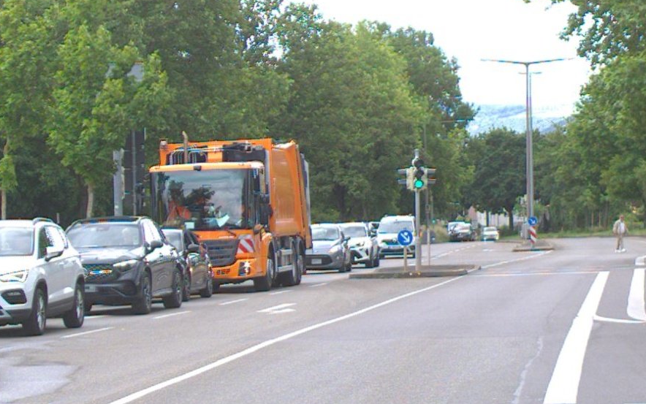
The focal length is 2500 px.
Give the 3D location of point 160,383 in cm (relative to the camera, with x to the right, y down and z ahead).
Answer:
(-139, 155, 2138)

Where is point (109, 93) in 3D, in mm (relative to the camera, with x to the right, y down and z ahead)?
(-5264, -2659, 61879)

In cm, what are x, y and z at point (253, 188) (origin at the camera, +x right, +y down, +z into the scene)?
(-153, -31, 5481)

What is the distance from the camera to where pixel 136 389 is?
811 inches

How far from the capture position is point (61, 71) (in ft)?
179

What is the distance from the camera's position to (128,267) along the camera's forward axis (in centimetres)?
4112

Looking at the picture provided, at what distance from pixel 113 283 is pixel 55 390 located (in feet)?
66.5

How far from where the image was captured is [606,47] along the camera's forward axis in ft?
246

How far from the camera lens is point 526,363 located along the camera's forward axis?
76.3 ft

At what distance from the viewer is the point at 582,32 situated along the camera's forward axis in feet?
247

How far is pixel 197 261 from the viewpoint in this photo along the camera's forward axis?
4463 centimetres

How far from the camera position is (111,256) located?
41.1 metres

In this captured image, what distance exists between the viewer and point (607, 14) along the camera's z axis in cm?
7421
